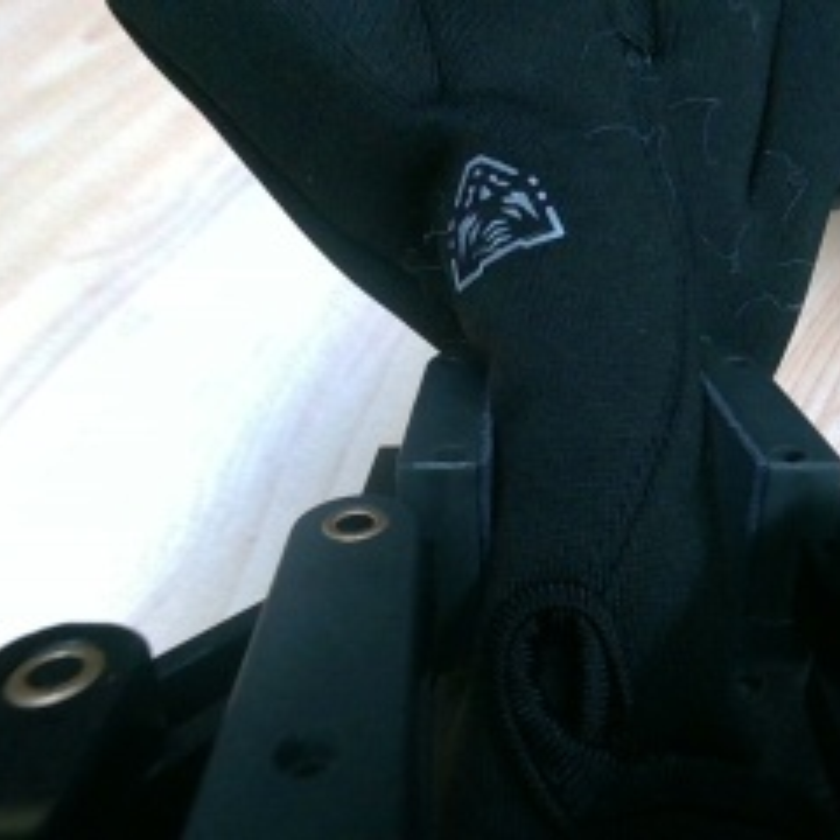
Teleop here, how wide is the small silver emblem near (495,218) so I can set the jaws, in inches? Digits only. 0.6
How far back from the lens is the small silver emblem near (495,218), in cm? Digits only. 10.0
